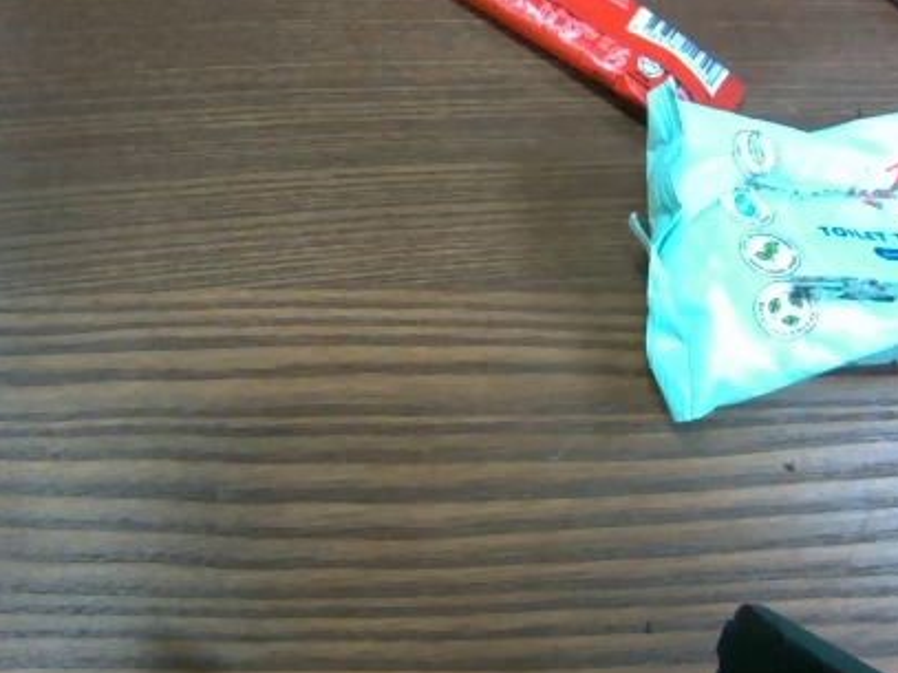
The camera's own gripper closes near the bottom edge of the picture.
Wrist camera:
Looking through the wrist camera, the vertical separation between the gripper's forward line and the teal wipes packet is 30 mm up.
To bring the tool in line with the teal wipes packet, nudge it right.
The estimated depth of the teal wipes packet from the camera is 173 mm.
